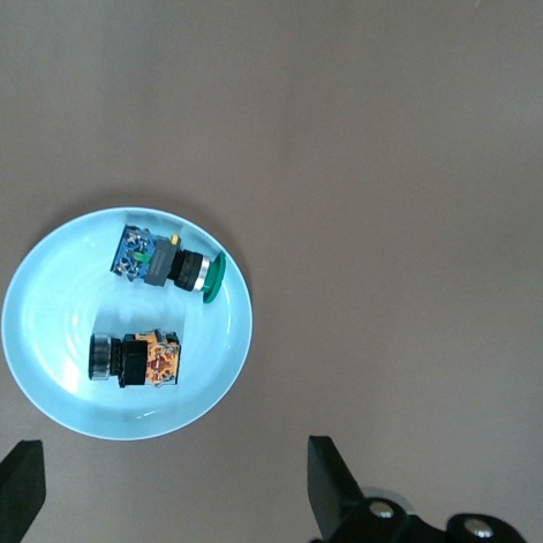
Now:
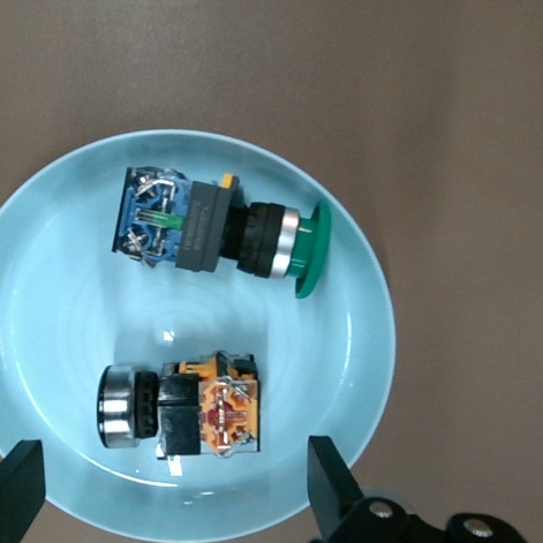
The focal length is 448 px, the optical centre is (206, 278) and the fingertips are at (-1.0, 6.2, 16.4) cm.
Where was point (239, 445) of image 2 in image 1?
[165, 381]
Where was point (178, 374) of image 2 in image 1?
[135, 340]
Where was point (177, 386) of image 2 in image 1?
[135, 347]
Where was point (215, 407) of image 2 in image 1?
[155, 359]
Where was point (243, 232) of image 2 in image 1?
[181, 267]
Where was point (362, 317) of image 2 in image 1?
[236, 316]
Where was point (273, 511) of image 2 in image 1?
[179, 421]
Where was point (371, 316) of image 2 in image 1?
[241, 316]
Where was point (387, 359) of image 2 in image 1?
[247, 339]
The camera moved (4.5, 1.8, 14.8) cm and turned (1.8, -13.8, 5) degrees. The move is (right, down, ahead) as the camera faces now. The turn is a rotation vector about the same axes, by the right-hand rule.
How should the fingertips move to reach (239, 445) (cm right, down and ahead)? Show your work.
Match in image 1: (165, 381)
Lens distortion: small
With the camera's turn undone = (165, 381) rotated by (-1.8, 13.8, -5) degrees = (283, 396)
Shift in y = 396 - 445 = -49 px
Pixels from centre = 396 - 278 = 118 px
Depth = (focal length · move down - pixels from centre · move ahead) / shift = (448 · 1.8 - 118 · 14.8) / (-49) = (806.4 - 1746.4) / (-49) = -940 / (-49) = 19.2 cm
Right of the camera = (x - centre x) · depth / focal length = (239 - 206) · 19.2 / 448 = 1.4 cm
Down from the camera = (y - centre y) · depth / focal length = (445 - 278) · 19.2 / 448 = 7.2 cm
From the fingertips = (right, down, depth) - fingertips = (1.4, 7.2, 19.2) - (-1.0, 6.2, 16.4) = (2.4, 1.0, 2.8) cm
Between the fingers? no
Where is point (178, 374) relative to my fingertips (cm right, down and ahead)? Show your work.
Match in image 1: (135, 340)
Lens distortion: small
With the camera's turn undone = (135, 340) rotated by (-1.8, 13.8, -5) degrees = (250, 355)
Shift in x = 250 - 178 = 72 px
Pixels from centre = 250 - 206 = 44 px
Depth = (focal length · move right - pixels from centre · move ahead) / shift = (448 · 4.5 - 44 · 14.8) / 72 = (2016 - 651.2) / 72 = 1364.8 / 72 = 19.0 cm
Right of the camera = (x - centre x) · depth / focal length = (178 - 206) · 19.0 / 448 = -1.2 cm
Down from the camera = (y - centre y) · depth / focal length = (374 - 278) · 19.0 / 448 = 4.1 cm
From the fingertips = (right, down, depth) - fingertips = (-1.2, 4.1, 19.0) - (-1.0, 6.2, 16.4) = (-0.2, -2.1, 2.6) cm
Between the fingers? no
